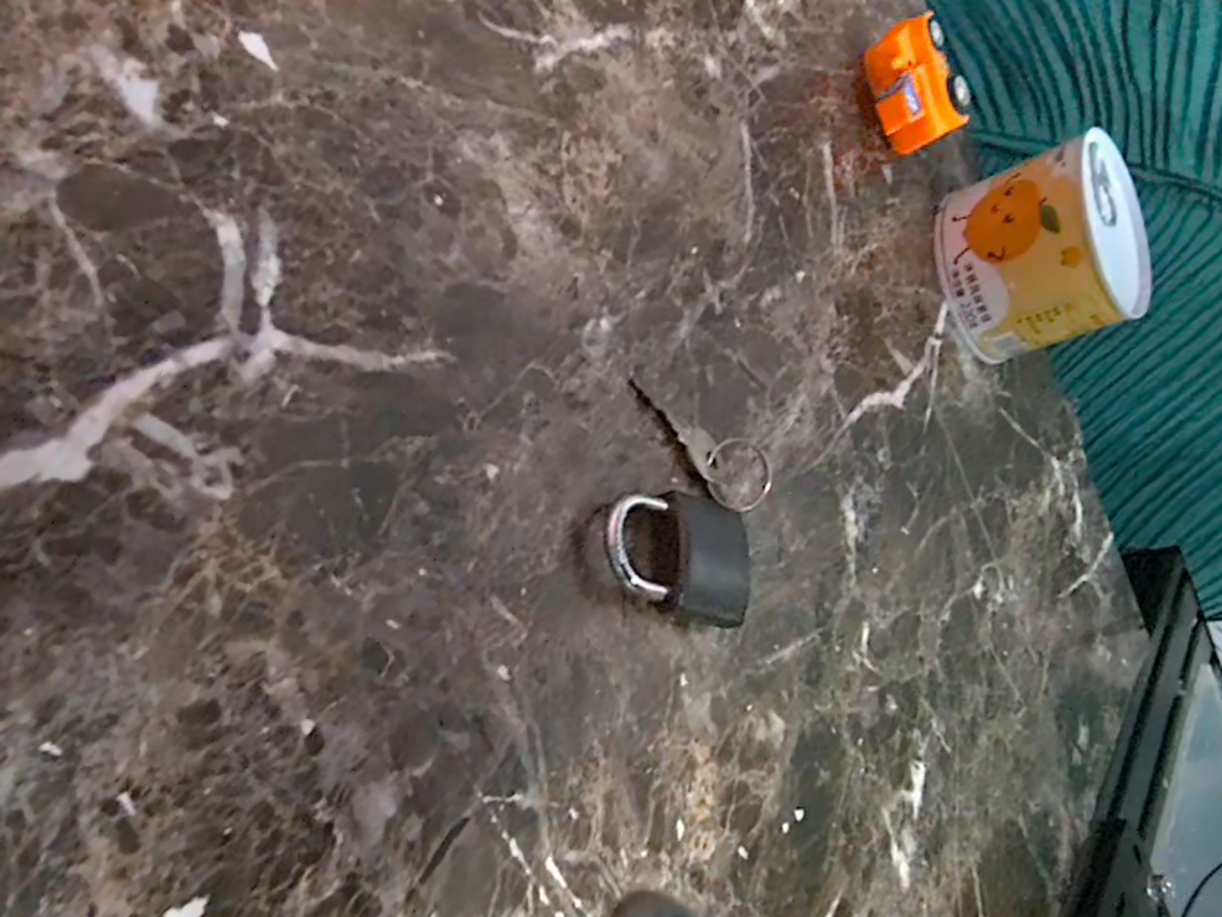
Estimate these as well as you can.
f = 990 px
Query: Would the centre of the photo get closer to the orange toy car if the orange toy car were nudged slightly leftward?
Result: yes
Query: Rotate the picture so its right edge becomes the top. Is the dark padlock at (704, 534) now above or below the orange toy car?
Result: below
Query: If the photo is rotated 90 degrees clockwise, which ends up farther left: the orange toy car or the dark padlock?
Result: the dark padlock
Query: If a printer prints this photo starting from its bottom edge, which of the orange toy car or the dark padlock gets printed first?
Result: the dark padlock
